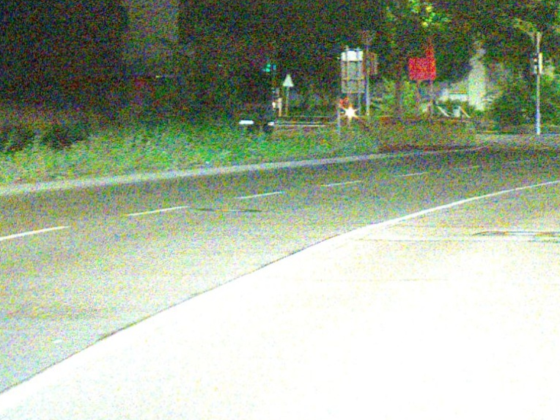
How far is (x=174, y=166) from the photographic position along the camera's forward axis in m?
47.0

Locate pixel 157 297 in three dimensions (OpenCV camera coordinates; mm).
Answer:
(-941, 668, 19281)

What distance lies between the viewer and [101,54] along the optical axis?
7029 centimetres

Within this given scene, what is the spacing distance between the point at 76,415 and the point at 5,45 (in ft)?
156

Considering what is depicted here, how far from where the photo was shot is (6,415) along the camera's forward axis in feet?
39.7

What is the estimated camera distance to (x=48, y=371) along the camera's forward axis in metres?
13.9

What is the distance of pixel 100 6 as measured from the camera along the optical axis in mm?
64014

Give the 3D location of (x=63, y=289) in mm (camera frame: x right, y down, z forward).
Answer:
(-1723, 625, 19985)

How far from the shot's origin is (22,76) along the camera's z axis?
2314 inches

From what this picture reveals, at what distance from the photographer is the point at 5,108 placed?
2320 inches

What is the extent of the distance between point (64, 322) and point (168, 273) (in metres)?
4.93

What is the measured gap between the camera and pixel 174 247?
25.5m

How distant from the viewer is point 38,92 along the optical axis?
62.0 meters

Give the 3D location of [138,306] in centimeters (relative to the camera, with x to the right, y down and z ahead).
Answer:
(-105, 71, 1857)
